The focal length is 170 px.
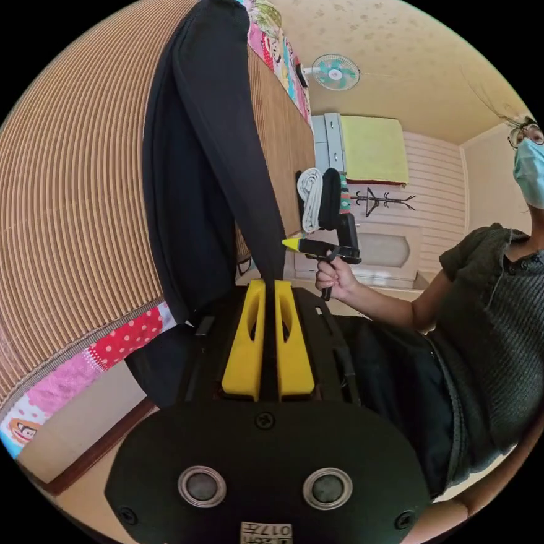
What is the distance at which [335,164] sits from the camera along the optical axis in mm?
2015

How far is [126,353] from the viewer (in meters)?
0.239

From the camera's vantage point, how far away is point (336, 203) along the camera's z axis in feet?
3.629

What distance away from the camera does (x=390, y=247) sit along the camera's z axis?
2.594m

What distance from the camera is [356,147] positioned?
1909 mm

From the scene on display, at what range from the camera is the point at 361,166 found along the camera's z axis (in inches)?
79.41

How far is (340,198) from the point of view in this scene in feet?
3.557

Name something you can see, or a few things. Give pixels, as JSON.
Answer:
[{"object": "black pants", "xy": [208, 166]}, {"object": "mat", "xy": [60, 185]}]

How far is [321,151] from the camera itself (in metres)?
2.001
